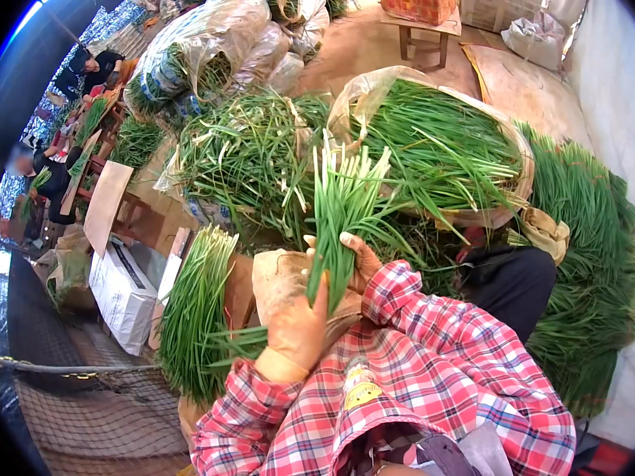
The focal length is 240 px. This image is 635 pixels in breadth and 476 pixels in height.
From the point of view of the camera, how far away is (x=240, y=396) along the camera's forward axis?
0.814 ft

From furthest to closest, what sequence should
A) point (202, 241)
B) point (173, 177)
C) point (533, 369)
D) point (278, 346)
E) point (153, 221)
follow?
point (153, 221)
point (173, 177)
point (202, 241)
point (278, 346)
point (533, 369)

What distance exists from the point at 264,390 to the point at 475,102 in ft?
2.73

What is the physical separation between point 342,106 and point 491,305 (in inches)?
24.46

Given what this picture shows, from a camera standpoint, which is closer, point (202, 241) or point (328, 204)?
point (328, 204)

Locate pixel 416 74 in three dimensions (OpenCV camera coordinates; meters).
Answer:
(0.281, -0.478, 0.548)

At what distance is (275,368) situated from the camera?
28.3cm

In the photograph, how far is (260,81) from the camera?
0.82 m

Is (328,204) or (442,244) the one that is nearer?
(328,204)

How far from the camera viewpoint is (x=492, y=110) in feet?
1.63

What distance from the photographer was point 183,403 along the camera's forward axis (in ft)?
1.84

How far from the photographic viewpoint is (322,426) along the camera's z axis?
0.21 meters

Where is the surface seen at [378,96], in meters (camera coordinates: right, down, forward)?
(0.164, -0.391, 0.576)

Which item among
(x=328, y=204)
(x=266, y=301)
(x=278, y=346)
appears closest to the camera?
(x=278, y=346)

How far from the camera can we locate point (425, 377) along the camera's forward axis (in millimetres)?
217

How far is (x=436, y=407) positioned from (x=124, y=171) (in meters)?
1.39

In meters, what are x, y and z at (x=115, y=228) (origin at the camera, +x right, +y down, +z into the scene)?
(-1.245, -0.055, 1.114)

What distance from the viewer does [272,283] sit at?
44.9 centimetres

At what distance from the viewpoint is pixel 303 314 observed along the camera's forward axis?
0.33 m

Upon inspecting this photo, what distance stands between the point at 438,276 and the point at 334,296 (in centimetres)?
45.1

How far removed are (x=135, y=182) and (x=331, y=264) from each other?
1.76 m

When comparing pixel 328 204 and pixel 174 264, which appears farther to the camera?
pixel 174 264

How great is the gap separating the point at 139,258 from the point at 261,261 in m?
1.23
